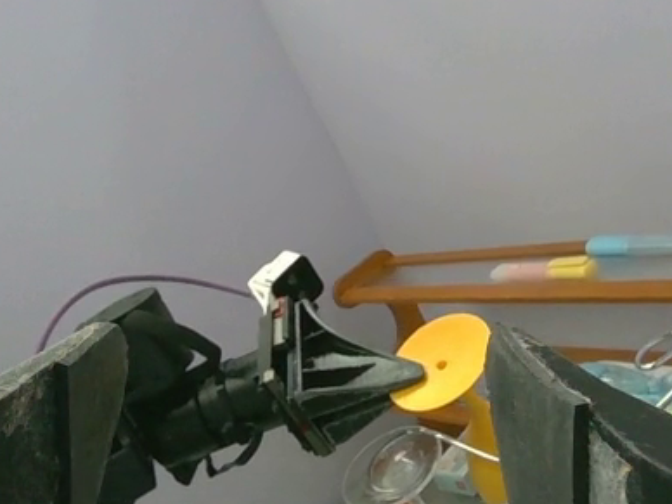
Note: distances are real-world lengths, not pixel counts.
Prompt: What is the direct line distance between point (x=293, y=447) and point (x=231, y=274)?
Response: Roughly 26 cm.

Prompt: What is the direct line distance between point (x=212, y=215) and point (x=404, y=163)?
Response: Roughly 27 cm.

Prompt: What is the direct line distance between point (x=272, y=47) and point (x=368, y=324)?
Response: Roughly 43 cm.

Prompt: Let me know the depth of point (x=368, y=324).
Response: 114 cm, roughly.

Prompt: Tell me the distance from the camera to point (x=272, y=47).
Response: Approximately 108 cm.

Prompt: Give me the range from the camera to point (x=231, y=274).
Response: Maybe 102 cm.

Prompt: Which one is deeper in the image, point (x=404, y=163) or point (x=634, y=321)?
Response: point (x=404, y=163)

